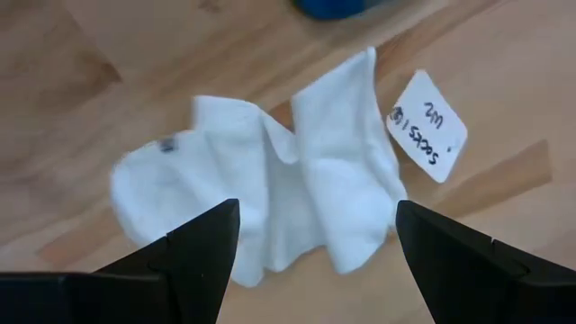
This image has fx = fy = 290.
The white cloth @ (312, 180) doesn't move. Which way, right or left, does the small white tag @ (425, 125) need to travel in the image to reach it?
left

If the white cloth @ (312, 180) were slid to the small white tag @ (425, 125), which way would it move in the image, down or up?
up

